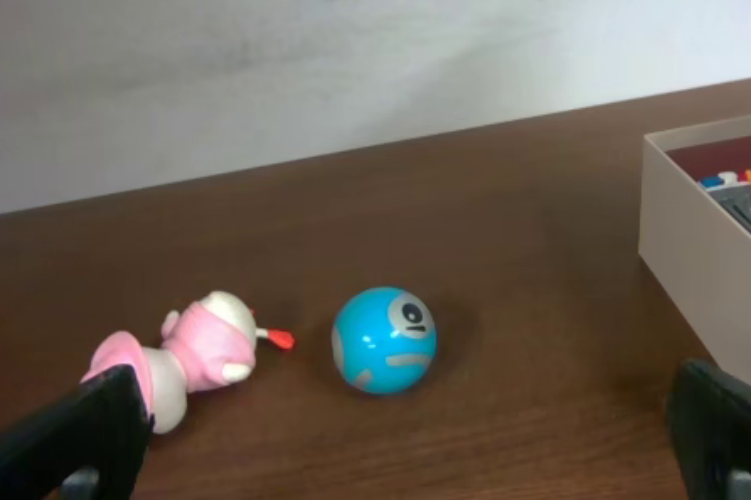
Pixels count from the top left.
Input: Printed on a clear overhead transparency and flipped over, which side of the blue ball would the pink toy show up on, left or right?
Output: Right
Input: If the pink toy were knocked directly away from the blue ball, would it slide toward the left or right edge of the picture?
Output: Left
